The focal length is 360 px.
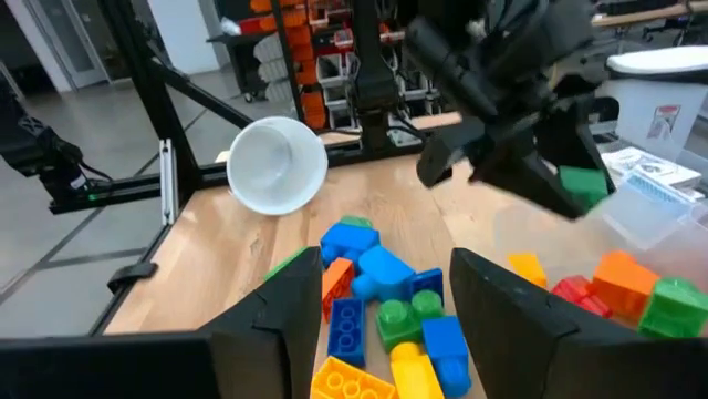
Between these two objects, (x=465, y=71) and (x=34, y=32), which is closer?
(x=465, y=71)

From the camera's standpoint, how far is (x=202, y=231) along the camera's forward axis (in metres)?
0.552

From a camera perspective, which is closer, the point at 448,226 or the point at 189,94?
the point at 448,226

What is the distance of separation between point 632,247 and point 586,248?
0.133 feet

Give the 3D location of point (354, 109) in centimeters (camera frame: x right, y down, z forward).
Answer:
(-0.5, -16.4, 64.3)

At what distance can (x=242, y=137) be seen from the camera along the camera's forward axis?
52.9 centimetres

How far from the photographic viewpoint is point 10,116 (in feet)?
1.876

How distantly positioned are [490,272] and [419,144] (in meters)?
0.593

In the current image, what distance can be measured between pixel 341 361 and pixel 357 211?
27.4 cm

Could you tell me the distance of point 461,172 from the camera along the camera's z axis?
58.3 cm

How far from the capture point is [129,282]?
0.468m

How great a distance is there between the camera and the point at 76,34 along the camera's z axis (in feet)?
14.636

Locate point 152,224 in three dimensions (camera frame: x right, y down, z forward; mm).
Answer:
(-341, 39, 591)

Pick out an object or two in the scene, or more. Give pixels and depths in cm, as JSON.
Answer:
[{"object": "green block", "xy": [584, 182], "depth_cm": 24.8}]

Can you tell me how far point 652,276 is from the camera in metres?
0.305

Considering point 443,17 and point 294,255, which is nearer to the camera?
point 443,17

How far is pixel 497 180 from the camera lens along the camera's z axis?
0.270m

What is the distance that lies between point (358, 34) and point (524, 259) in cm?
41.5
